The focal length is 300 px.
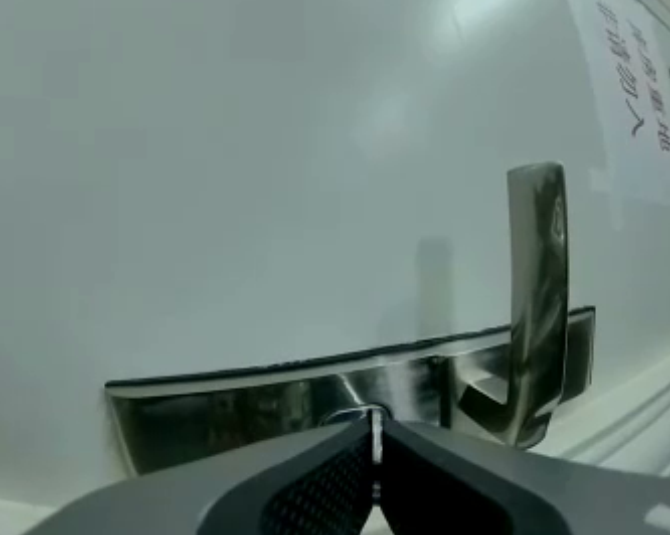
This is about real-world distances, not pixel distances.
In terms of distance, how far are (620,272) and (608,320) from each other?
1.83 inches

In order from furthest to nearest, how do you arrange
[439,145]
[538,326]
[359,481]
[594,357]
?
1. [594,357]
2. [439,145]
3. [538,326]
4. [359,481]

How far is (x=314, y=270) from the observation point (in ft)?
0.49

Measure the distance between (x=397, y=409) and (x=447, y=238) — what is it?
99 mm

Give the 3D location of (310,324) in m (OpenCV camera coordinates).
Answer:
(-0.012, 0.028, 0.148)

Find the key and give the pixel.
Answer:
(375,419)

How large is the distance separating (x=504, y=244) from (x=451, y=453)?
0.14 m

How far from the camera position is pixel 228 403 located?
5.05 inches

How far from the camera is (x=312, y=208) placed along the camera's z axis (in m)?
0.15

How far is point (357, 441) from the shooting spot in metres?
0.09

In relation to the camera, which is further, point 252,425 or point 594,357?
point 594,357

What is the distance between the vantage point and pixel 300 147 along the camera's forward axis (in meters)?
0.15

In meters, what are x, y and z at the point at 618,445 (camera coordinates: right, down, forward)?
(0.226, 0.144, 0.160)

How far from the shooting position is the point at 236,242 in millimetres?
142

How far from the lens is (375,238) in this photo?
156mm

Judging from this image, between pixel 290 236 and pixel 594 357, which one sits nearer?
pixel 290 236

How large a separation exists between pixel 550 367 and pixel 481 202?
10.5 cm

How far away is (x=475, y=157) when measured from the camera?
16.9 cm
